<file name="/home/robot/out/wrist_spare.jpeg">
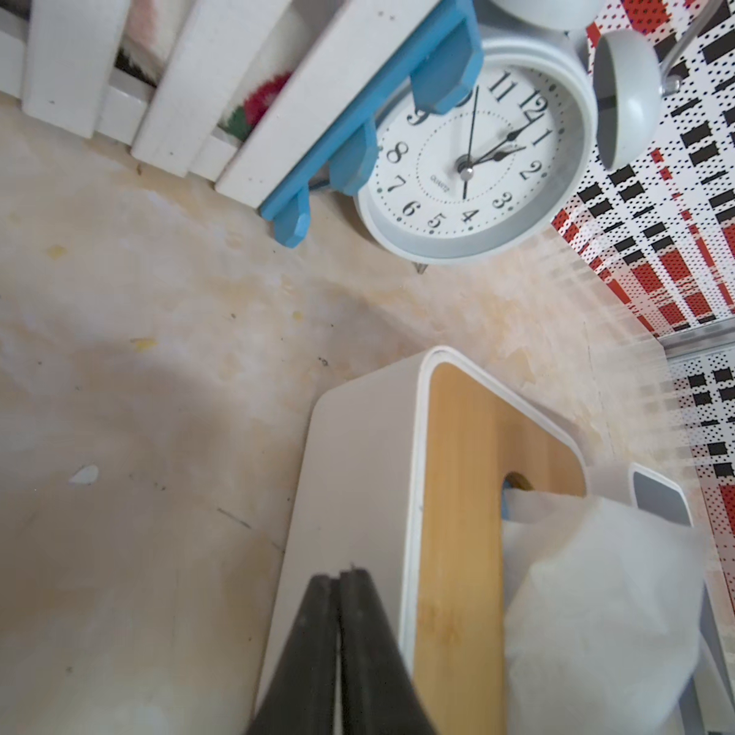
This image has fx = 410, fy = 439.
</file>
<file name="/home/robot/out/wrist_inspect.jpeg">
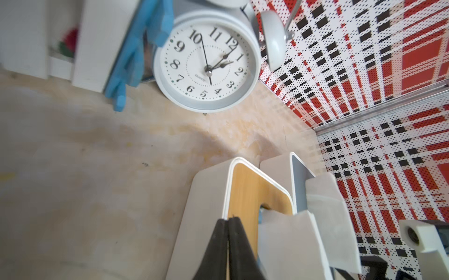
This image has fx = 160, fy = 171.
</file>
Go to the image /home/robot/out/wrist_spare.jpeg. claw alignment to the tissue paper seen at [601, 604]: 7cm to the right; 2cm down.
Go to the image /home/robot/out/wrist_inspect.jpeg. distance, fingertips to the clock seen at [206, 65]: 13cm.
